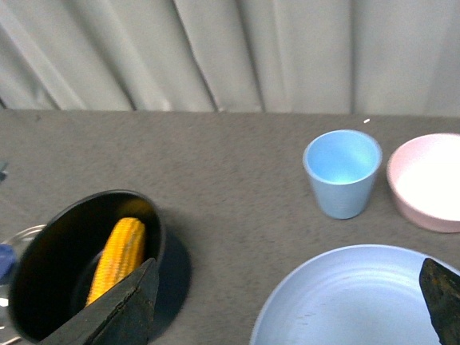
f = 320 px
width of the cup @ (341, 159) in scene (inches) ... 2.9
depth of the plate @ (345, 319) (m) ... 0.309
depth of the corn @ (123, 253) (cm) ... 37.0
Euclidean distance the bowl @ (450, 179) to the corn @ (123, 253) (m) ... 0.395
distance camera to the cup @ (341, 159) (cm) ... 37.0
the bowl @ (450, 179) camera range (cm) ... 37.4
